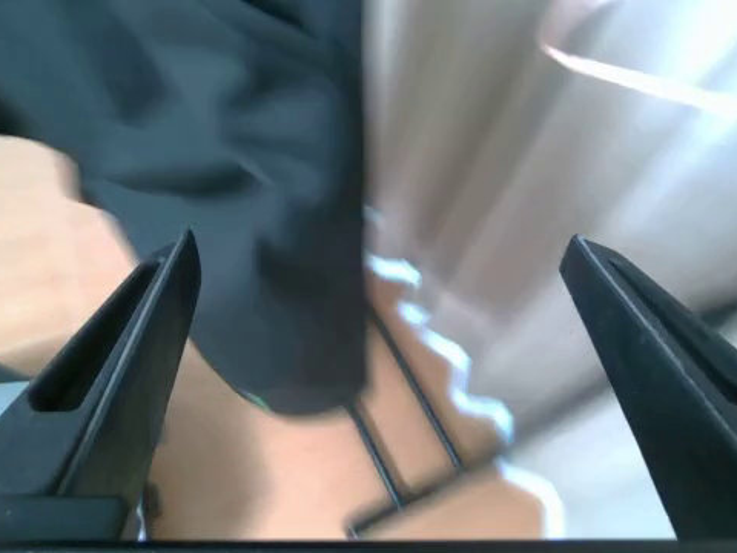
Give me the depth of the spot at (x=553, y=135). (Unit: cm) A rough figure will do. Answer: The camera is 76 centimeters from the spot at (x=553, y=135).
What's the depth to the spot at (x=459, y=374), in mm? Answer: Looks like 1260 millimeters.
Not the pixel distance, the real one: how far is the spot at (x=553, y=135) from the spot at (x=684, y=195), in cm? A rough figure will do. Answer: About 21 centimeters.
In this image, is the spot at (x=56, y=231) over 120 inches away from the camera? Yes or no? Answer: no
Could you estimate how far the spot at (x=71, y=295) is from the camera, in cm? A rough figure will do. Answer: Maybe 115 centimeters.
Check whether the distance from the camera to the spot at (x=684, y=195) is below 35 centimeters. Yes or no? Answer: no
